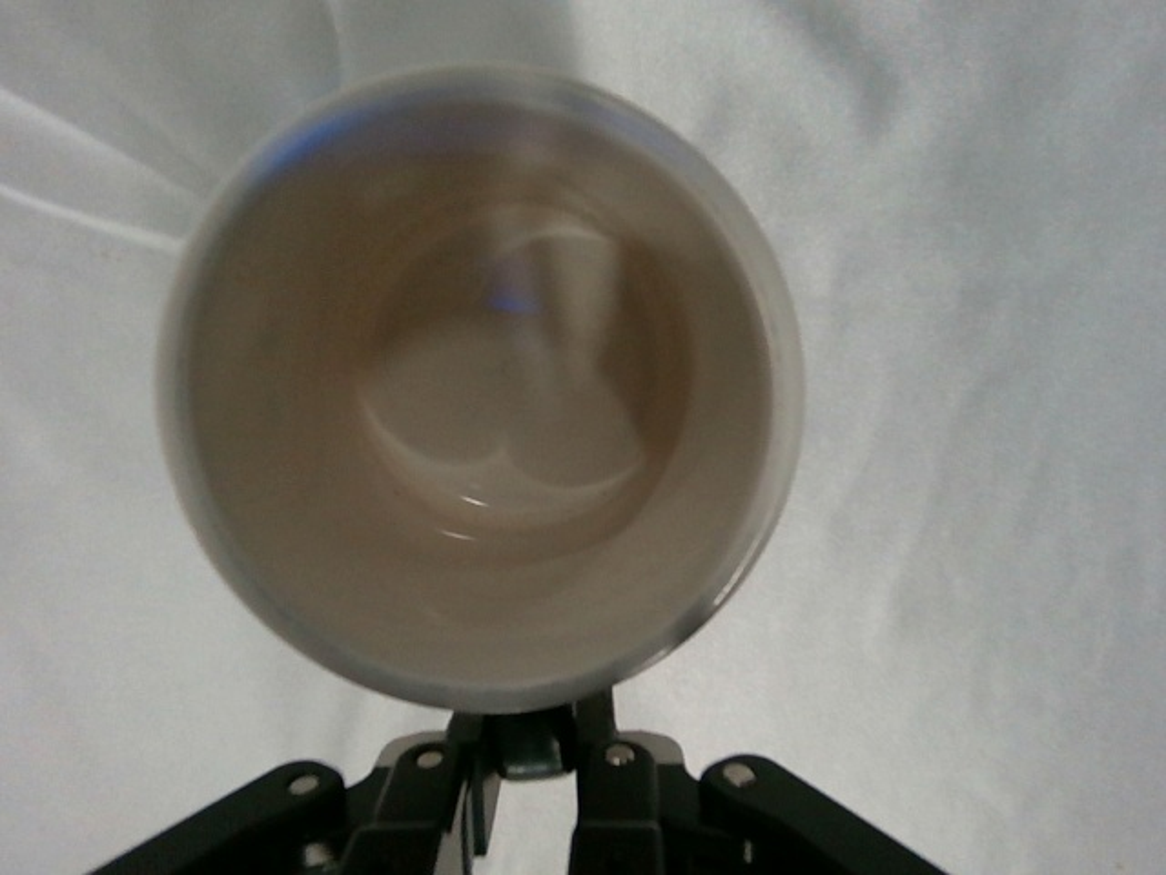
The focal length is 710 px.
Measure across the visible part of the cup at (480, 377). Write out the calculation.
Actual span ≈ 10.5 cm
Edge pixels: (480, 70), (480, 711)
Span in the image = 711 - 70 = 641 px
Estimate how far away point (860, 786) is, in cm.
28.8
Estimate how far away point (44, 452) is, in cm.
23.2
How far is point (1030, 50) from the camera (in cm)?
22.3
